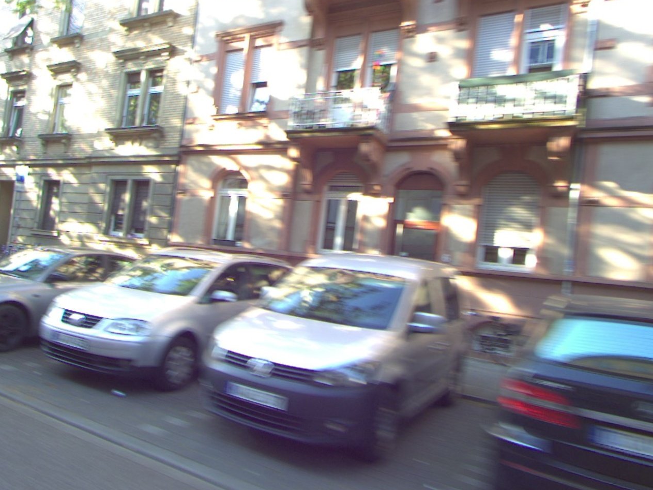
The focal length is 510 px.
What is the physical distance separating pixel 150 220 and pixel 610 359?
555 inches

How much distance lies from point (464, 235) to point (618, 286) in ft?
9.70

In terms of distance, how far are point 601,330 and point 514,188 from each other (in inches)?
330

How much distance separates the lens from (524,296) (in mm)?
10799

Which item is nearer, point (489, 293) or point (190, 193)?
point (489, 293)

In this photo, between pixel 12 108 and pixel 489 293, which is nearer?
pixel 489 293

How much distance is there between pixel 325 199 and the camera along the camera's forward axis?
43.5ft

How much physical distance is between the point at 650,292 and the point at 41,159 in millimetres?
18841

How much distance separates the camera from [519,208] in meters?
11.3

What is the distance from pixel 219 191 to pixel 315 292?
8.84 m

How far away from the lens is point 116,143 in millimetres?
16350

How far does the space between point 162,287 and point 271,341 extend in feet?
8.37

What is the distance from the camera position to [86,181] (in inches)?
667

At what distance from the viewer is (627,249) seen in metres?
10.1

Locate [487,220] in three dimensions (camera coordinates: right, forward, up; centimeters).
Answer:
(345, 1149, 49)

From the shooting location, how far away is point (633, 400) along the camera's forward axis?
10.3 ft

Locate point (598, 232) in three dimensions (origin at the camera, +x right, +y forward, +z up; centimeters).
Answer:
(511, 1029, 22)

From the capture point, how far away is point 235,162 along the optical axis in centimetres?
1414

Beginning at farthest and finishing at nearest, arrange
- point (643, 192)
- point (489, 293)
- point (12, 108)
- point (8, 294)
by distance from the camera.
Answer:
point (12, 108)
point (489, 293)
point (643, 192)
point (8, 294)

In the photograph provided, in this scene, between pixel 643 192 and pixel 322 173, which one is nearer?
pixel 643 192

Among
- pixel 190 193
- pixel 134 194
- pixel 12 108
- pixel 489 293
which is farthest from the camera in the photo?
pixel 12 108

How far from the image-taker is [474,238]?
11379 mm

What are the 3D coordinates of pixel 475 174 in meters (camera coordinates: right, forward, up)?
(3.19, 11.53, 1.47)
